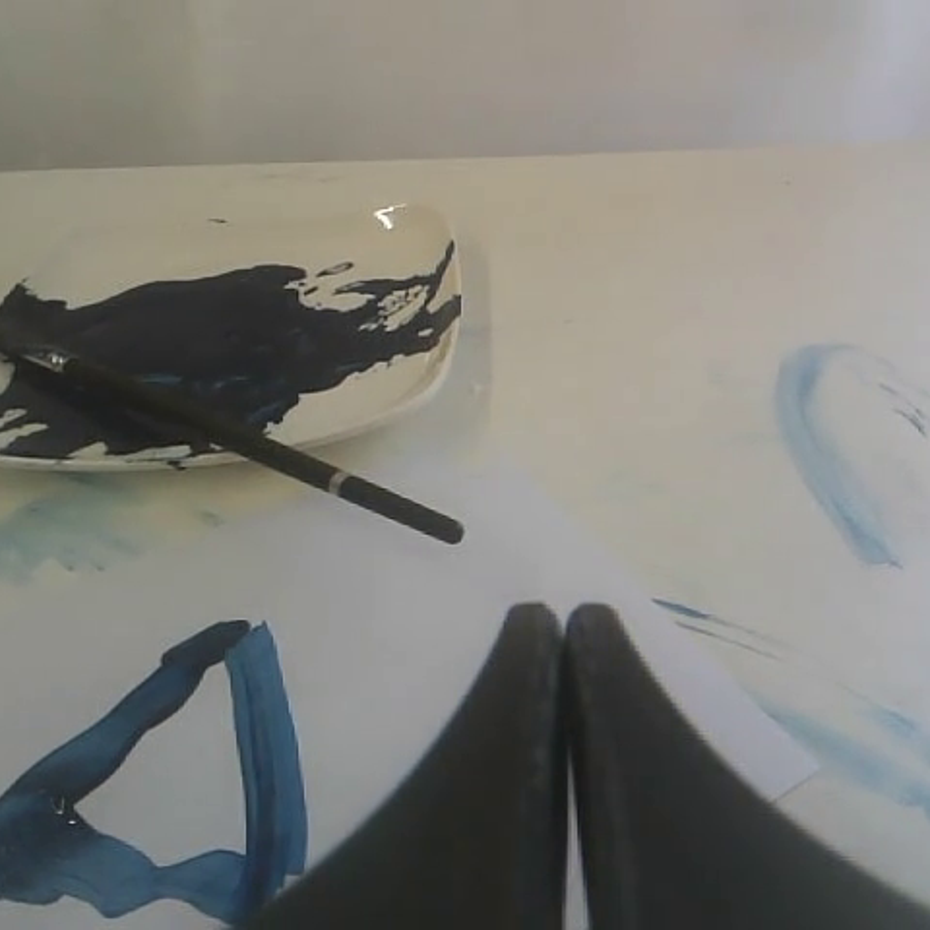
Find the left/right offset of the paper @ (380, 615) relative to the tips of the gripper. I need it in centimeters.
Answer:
5.5 cm left
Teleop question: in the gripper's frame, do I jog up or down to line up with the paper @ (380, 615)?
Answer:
down
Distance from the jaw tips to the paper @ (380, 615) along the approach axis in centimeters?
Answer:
18.4 cm
